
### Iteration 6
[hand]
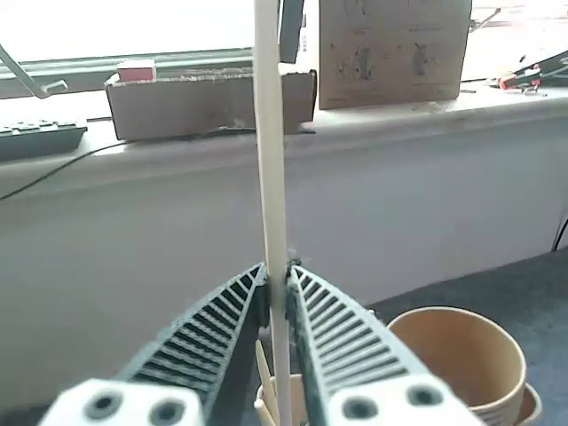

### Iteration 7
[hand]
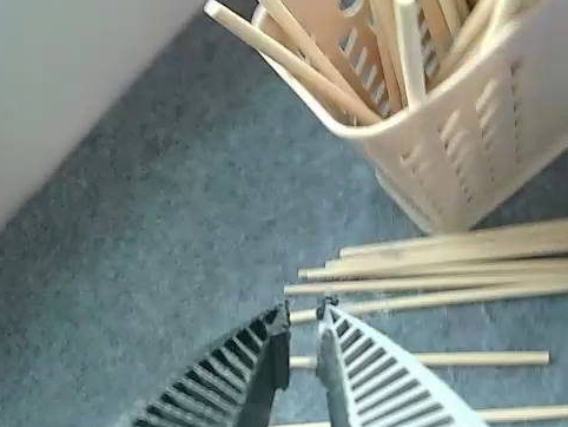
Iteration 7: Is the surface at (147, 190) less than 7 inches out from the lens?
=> No
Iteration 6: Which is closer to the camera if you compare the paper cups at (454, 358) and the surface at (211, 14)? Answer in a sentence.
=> Between the paper cups at (454, 358) and the surface at (211, 14), the one that comes first in depth is the paper cups at (454, 358).
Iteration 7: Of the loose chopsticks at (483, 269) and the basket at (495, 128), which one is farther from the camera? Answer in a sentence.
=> In terms of distance to the camera, between the basket at (495, 128) and the loose chopsticks at (483, 269) the larger belongs to the loose chopsticks.
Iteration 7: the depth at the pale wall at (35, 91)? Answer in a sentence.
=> The estimated depth of the pale wall at (35, 91) from the camera is 16.3 inches.
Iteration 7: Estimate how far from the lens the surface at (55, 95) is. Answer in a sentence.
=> The distance between the lens and the surface at (55, 95) is 16.8 inches.
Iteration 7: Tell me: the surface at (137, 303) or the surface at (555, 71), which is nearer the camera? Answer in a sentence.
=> In the depth comparison of the surface at (137, 303) and the surface at (555, 71), the closer one is the surface at (555, 71).
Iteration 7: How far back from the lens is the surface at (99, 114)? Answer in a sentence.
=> From where the picture was taken, the surface at (99, 114) is about 18.1 inches away.
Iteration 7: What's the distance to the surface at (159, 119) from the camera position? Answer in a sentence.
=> The depth at the surface at (159, 119) is 16.8 inches.
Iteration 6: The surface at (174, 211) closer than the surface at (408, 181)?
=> Yes
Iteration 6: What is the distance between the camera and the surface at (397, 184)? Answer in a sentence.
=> Measured from the camera, the surface at (397, 184) is 19.5 inches away.
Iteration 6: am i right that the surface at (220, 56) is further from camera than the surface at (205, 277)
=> Yes
